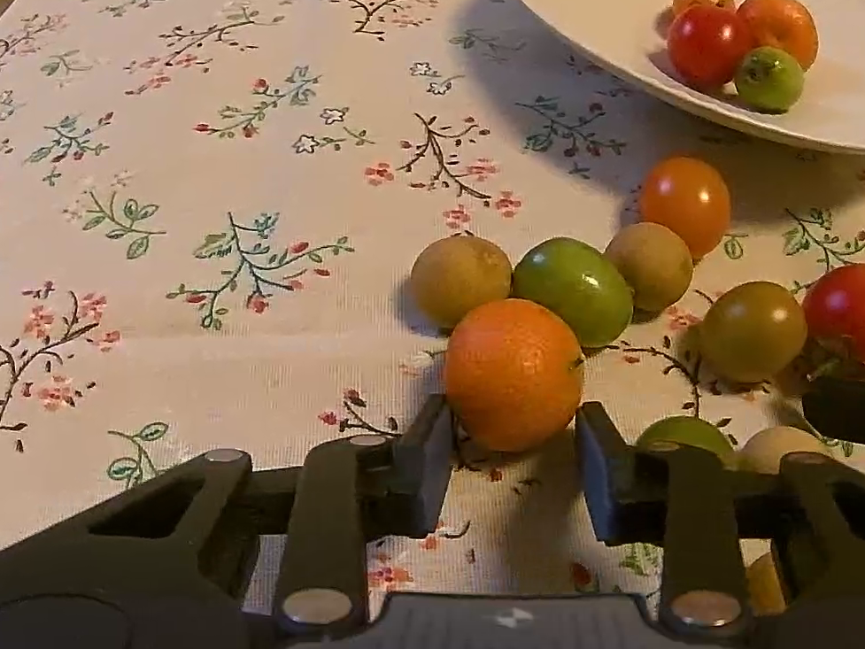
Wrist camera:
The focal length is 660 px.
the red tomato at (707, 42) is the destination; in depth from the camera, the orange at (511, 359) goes farther
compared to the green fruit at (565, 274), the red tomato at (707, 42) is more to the right in this shot.
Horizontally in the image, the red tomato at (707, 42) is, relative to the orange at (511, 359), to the right.
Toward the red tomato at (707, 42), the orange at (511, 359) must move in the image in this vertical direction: up.
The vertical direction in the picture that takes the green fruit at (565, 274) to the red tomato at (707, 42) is up.
